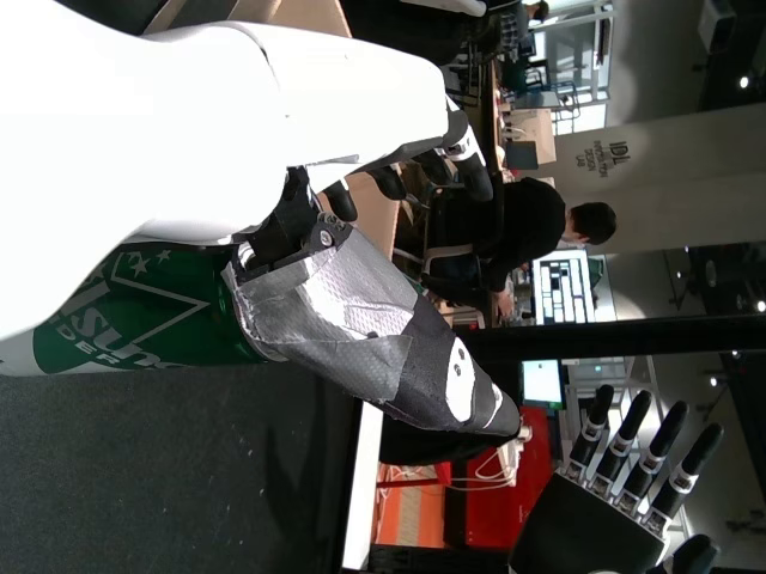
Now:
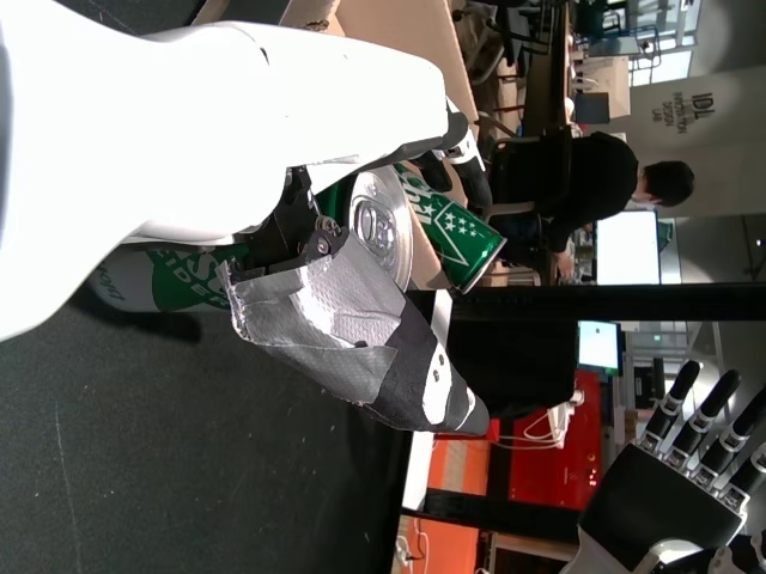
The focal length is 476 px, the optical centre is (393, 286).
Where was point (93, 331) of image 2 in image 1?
out of view
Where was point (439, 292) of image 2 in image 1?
hidden
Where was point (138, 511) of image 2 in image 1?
out of view
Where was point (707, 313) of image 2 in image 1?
[628, 349]
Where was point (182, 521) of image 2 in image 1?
out of view
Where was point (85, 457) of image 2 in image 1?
out of view
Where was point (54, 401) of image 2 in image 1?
out of view
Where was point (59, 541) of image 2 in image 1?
out of view
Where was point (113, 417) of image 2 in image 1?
out of view
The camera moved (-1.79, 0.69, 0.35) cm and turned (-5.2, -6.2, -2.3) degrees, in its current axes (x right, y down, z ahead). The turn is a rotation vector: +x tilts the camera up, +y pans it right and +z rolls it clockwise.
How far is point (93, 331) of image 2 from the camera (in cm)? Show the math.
In image 1: out of view, so can't triangulate
Depth by eye ≈ 20.7 cm
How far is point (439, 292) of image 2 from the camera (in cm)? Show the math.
In image 1: hidden, so can't triangulate
Depth by eye ≈ 65.7 cm
